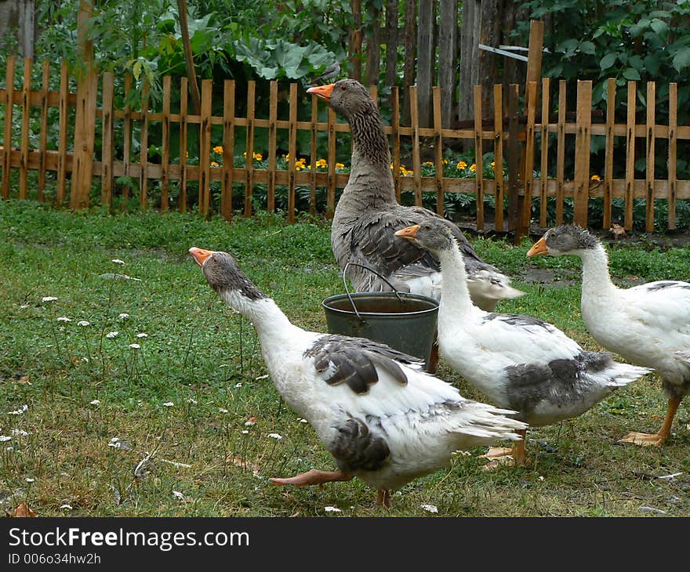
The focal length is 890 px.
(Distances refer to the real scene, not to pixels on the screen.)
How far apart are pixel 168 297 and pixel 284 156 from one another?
5420 millimetres

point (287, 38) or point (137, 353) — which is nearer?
point (137, 353)

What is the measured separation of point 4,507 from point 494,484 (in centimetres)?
242

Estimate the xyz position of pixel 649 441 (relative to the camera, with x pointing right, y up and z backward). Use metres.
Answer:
(1.81, -0.92, -5.27)

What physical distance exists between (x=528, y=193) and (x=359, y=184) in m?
4.20

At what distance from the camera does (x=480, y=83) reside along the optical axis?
1348cm

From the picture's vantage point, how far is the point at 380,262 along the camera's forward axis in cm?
646

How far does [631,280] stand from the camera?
30.5 feet

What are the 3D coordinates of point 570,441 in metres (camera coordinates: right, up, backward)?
(1.34, -0.93, -5.28)

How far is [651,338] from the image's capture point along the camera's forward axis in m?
5.20

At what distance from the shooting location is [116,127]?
1295 cm

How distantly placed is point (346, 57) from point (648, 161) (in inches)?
223

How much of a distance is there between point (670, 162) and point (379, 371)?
7759 millimetres

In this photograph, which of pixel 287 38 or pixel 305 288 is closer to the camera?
pixel 305 288

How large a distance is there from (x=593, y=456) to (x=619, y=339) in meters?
0.71

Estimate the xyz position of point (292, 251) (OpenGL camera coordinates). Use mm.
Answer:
(-585, 391, -9945)

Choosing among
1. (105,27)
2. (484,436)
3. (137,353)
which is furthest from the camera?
(105,27)

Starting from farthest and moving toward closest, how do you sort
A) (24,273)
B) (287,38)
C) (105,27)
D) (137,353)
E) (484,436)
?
(287,38) > (105,27) > (24,273) > (137,353) > (484,436)

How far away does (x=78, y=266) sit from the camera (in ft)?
28.7

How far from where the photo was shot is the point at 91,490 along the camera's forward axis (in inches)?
165

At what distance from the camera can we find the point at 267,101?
13.7 m

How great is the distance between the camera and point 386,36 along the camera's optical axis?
15609 millimetres

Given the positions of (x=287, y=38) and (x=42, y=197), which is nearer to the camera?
(x=42, y=197)
